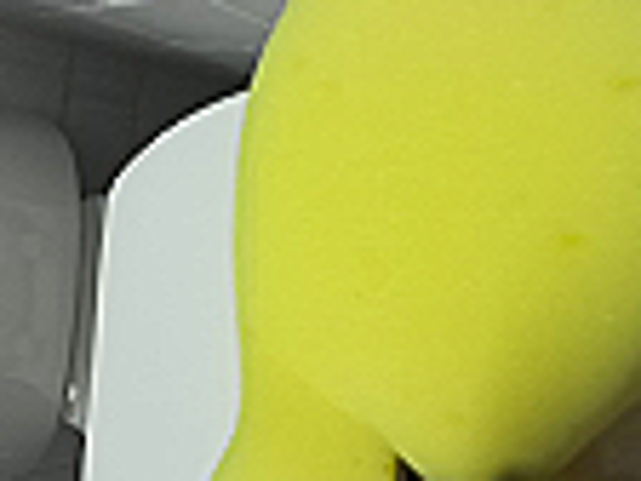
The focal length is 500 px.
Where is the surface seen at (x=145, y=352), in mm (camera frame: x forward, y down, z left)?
(312, 68, 105)

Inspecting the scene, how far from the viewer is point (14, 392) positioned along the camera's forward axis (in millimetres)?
451

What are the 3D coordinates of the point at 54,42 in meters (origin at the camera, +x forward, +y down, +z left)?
(0.561, -0.214, 0.286)

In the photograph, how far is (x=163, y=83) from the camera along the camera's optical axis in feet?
2.096

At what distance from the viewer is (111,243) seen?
348mm

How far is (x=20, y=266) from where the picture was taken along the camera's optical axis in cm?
43.4

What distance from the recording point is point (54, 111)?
574 mm

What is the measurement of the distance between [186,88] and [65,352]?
357mm

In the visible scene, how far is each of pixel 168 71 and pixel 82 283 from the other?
305 mm

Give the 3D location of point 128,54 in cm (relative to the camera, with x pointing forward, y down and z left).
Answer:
(60.7, -22.0, 22.5)

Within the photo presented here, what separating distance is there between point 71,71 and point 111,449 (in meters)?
0.426

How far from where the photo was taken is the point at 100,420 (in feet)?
1.159

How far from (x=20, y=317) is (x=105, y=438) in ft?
0.516

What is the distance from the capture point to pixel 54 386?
468 mm

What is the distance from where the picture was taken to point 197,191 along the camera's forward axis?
278mm

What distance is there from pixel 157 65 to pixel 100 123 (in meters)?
0.100

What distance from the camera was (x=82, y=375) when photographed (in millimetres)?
473
